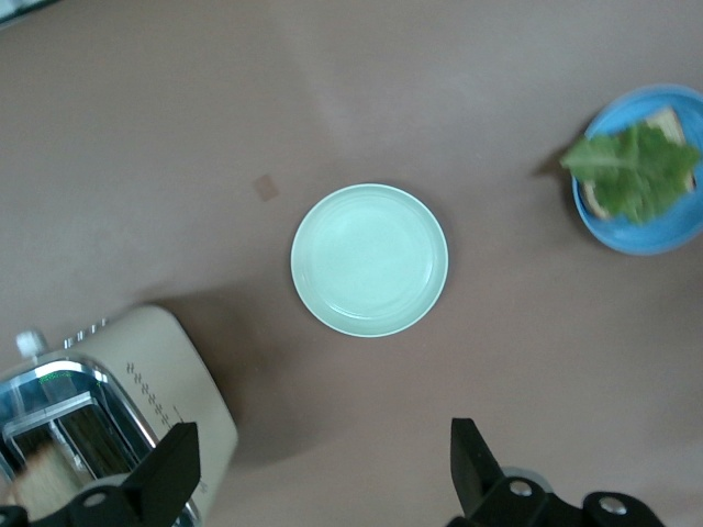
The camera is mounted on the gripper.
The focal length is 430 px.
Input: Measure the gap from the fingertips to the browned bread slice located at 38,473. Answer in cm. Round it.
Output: It measures 40 cm.
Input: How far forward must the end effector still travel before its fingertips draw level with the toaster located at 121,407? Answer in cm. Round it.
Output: About 24 cm, forward only.
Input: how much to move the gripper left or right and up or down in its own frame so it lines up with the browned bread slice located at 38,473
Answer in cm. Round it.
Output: Go 29 cm left and 16 cm down.
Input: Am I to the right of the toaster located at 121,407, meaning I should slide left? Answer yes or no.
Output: Yes
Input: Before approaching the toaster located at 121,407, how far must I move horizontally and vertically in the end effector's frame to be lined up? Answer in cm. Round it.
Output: It's 22 cm left and 10 cm down in the gripper's frame.
